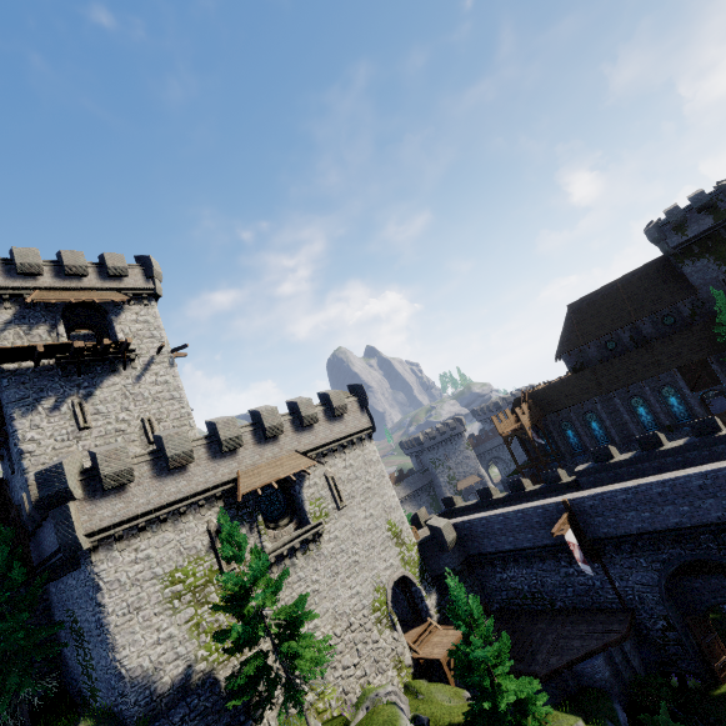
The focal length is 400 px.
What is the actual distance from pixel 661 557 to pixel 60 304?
40084 millimetres

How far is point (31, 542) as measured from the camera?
23.9 meters

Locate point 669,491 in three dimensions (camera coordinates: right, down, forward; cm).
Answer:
(1670, 705, 2224)

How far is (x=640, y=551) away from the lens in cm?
2381

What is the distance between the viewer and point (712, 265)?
40.9m

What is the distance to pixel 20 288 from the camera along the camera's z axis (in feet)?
80.4

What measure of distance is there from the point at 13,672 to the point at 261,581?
41.7 feet

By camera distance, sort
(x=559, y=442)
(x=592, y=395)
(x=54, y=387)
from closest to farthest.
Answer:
(x=54, y=387)
(x=592, y=395)
(x=559, y=442)

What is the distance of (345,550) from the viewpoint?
1022 inches

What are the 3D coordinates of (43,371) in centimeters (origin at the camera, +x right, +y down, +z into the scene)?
(-1940, 55, 2387)

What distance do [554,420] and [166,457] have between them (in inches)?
1773

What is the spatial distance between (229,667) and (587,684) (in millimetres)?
18992

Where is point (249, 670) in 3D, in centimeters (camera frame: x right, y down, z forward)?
(-476, 1283, 1672)

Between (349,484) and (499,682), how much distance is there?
1357cm

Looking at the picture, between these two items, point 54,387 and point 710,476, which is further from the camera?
point 54,387

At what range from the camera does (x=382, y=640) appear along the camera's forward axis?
24.9m

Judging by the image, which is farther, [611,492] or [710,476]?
[611,492]

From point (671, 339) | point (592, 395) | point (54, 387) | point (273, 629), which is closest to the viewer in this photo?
point (273, 629)

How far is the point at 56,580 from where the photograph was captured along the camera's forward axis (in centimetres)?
2248

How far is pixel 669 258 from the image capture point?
4511cm

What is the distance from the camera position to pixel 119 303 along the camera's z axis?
2870cm

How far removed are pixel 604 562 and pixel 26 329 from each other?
127ft

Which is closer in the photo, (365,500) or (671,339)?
(365,500)
